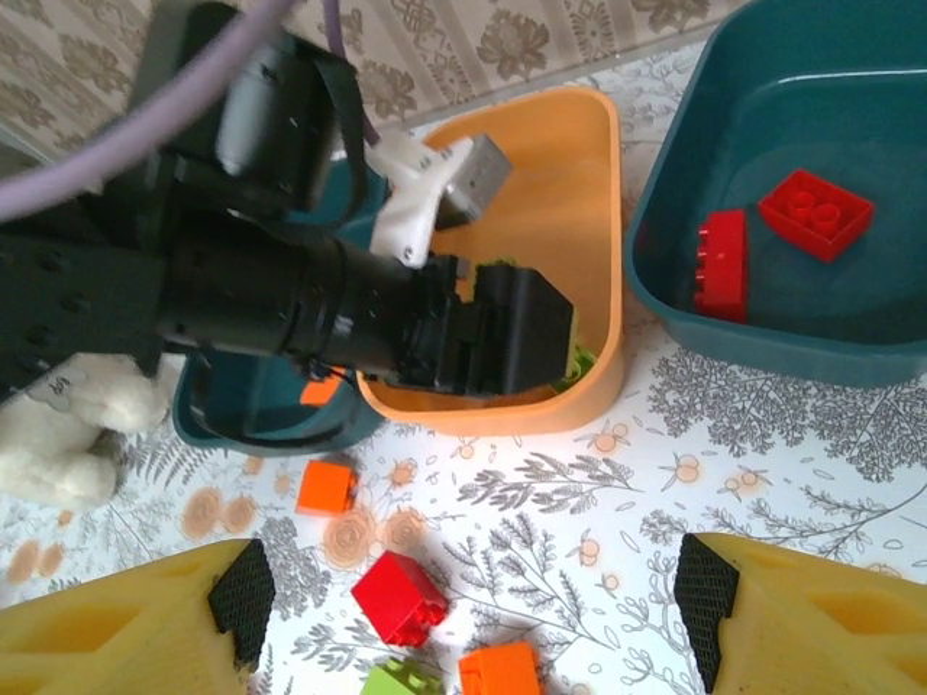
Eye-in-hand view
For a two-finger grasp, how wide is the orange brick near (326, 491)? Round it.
3 centimetres
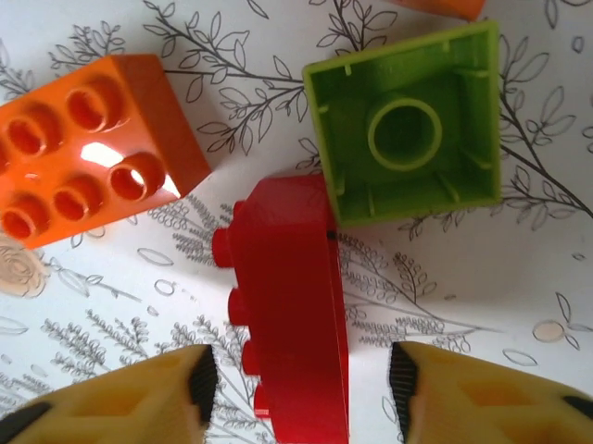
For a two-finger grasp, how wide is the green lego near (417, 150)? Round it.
3 centimetres
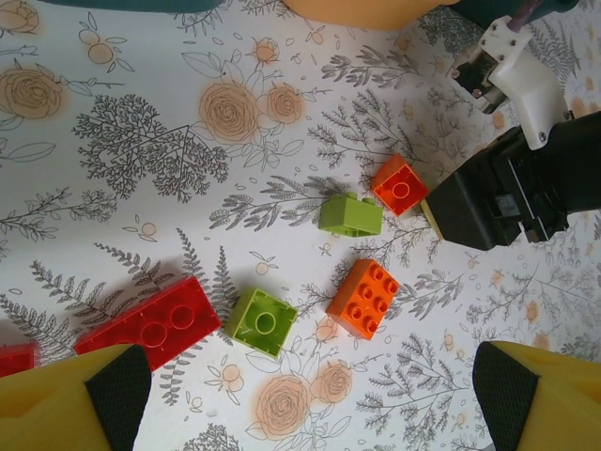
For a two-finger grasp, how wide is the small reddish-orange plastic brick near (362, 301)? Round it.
4 centimetres
